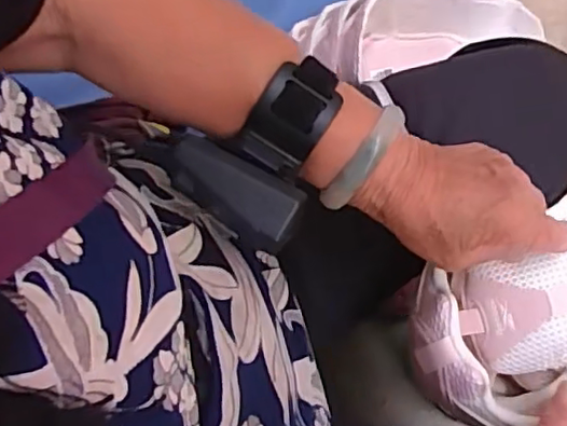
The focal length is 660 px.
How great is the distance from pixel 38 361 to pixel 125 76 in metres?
0.157

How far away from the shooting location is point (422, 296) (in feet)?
1.341

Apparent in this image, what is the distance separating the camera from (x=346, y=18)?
1.936ft

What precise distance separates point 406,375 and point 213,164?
55.6 cm

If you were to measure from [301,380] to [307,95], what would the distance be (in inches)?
6.34

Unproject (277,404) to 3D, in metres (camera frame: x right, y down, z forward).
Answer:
(-0.002, 0.099, 0.339)

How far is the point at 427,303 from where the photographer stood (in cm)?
40.3

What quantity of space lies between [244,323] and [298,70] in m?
0.132

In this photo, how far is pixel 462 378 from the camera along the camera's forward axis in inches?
14.80

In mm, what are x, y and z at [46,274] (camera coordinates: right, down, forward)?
(-80, 22, 237)

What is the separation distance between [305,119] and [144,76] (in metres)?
0.079

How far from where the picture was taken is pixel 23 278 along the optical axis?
23.1cm

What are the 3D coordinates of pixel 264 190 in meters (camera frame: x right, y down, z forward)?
(-0.008, -0.011, 0.329)

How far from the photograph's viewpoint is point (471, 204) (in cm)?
33.6

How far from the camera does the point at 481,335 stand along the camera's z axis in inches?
15.35

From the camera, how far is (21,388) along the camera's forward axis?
0.718ft

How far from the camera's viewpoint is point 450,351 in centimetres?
37.9
